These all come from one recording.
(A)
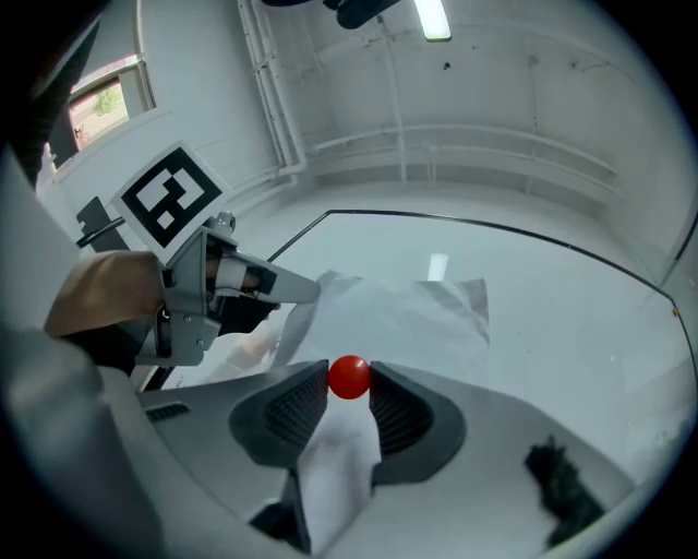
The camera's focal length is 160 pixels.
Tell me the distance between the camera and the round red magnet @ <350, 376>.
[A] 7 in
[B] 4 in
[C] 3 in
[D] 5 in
[B] 4 in
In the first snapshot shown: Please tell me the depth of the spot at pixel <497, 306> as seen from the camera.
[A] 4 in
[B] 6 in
[B] 6 in
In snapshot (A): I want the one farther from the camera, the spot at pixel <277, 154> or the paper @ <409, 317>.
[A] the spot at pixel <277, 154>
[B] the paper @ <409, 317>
[A] the spot at pixel <277, 154>
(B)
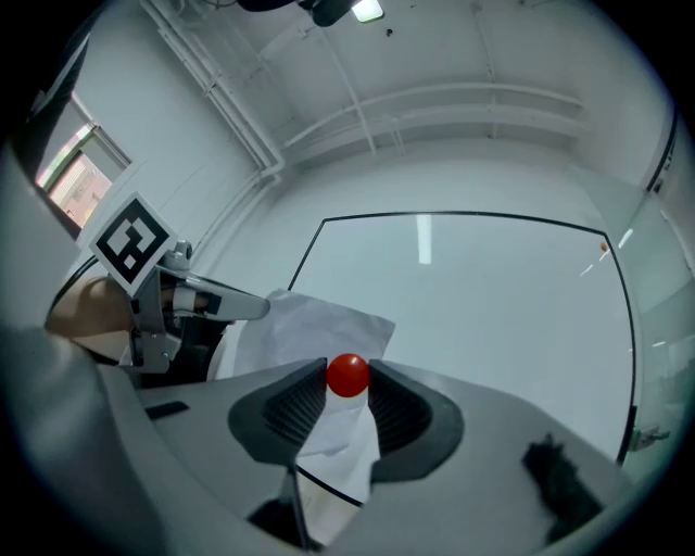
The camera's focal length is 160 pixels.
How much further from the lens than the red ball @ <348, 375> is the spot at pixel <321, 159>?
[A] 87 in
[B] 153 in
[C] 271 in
[A] 87 in
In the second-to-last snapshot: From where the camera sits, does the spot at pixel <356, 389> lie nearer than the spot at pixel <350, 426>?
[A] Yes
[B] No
[A] Yes
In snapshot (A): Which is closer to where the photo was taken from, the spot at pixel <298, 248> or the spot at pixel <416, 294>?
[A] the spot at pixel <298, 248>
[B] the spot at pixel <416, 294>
[B] the spot at pixel <416, 294>
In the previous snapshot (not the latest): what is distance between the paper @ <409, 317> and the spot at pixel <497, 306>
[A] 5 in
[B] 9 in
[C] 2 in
[A] 5 in
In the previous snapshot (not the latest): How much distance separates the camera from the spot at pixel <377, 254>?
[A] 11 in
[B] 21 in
[A] 11 in
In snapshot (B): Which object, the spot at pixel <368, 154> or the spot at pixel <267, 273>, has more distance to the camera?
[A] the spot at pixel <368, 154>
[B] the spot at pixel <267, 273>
[A] the spot at pixel <368, 154>
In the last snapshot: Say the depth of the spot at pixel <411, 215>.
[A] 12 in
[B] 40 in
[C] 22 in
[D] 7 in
[C] 22 in
